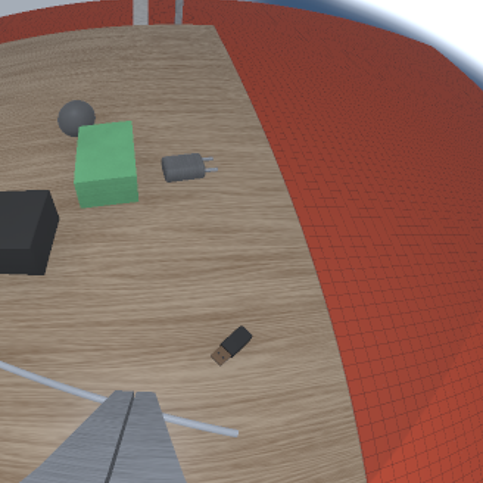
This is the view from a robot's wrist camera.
Q1. How far sideways must you move the gripper to be aligned with the ball at pixel <75, 117>? Spell it out.
A1. Left by twelve centimetres.

Q2. Is the gripper more to the left than the block at pixel <105, 165> is? Return a boolean.
A2. False

Q3. For the TCP to reach the box at pixel <12, 233>, what translation is needed in the TCP frame? Spell it out.
A3. Left by thirteen centimetres / up by five centimetres / forward by seventeen centimetres.

Q4. Estimate how much forward motion is left before the fingertips come level with the block at pixel <105, 165>. Spell it out.
A4. Twenty-four centimetres.

